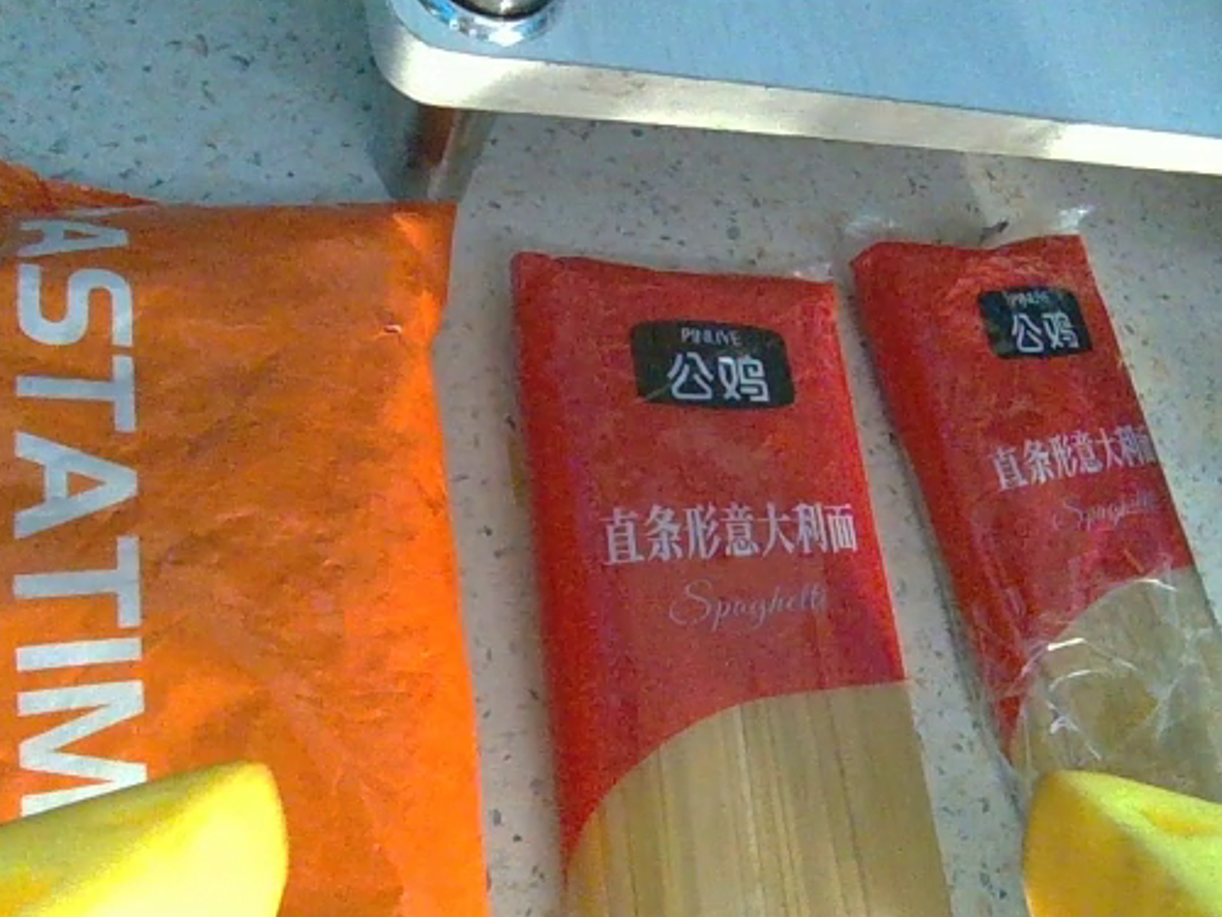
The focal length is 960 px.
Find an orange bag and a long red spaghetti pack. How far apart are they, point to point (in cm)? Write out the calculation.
Orange bag: pixel (157, 546), depth ≈ 13.8 cm
Long red spaghetti pack: pixel (761, 910), depth ≈ 18.4 cm
Offset across the image ≈ 12.0 cm
Depth offset = 18.4 - 13.8 = 4.6 cm
Total distance = √(offset across the image² + depth offset²) = √(12.0² + 4.6²) = 12.9 cm
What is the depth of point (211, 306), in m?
0.157
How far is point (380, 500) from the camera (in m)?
0.163
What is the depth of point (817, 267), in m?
0.277
